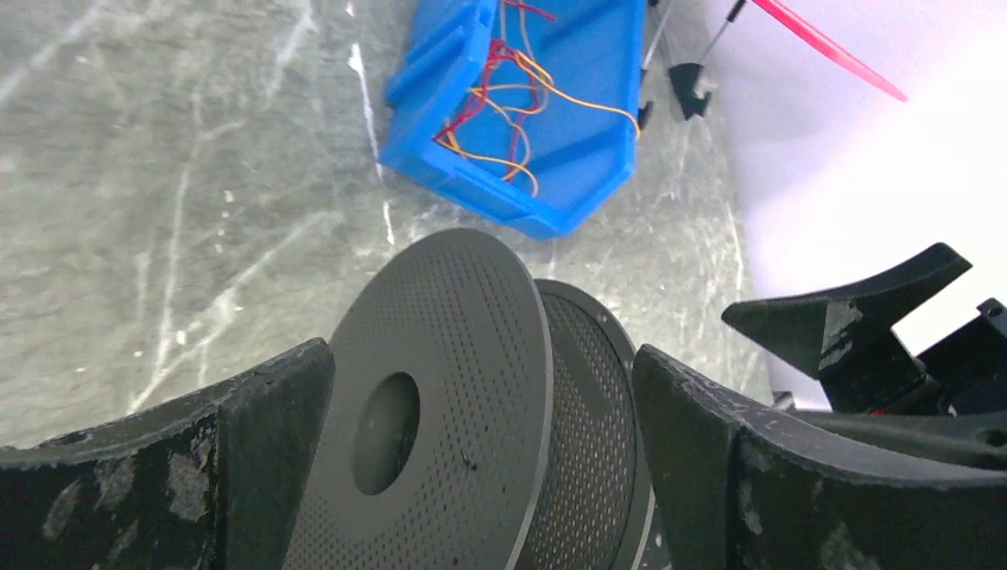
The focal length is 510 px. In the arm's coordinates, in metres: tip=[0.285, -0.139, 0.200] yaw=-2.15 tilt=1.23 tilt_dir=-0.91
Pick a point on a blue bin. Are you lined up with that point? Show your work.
Blue bin: pixel (586, 46)
Spot straight below the gripper: (262, 369)
Gap right in the image ≈ 0.213 m
Gap up in the image ≈ 0.281 m
Image right, in the arm's axes = (cos(yaw), sin(yaw)) = (cos(-2.15), sin(-2.15)) = (-0.547, -0.837)
Image up, in the arm's axes = (-sin(yaw), cos(yaw)) = (0.837, -0.547)
Move = gap right × image right + gap up × image up = 0.213 × (-0.547, -0.837) + 0.281 × (0.837, -0.547) = (0.119, -0.332) m
Target = tip + move = (0.285, -0.139) + (0.119, -0.332) = (0.404, -0.471) m
Distance to move = √(0.119² + (-0.332)²) = 0.353 m
Lined up (within 0.02 m)? 0.353 ≥ 0.02, so no
